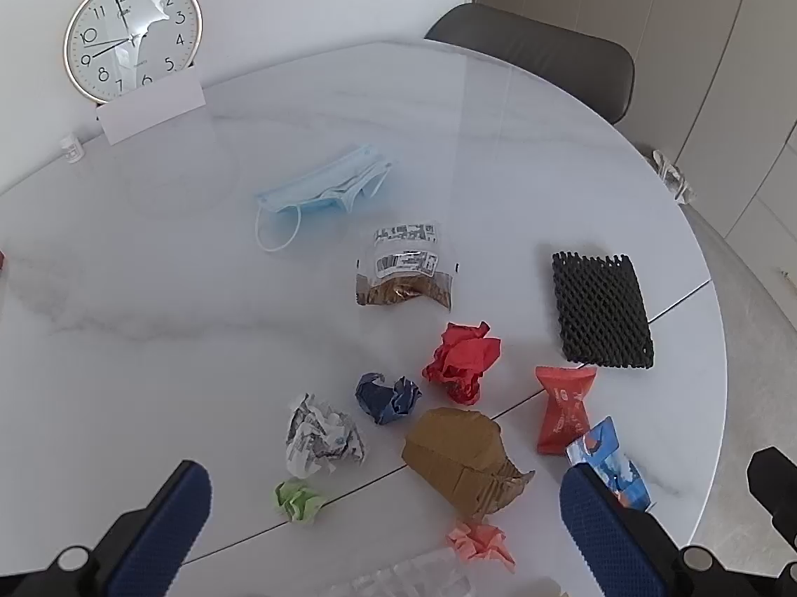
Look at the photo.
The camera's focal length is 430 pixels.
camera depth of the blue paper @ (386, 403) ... 33.6 centimetres.
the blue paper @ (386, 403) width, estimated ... 4.6 centimetres.
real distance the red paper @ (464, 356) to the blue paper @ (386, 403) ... 7.2 centimetres.
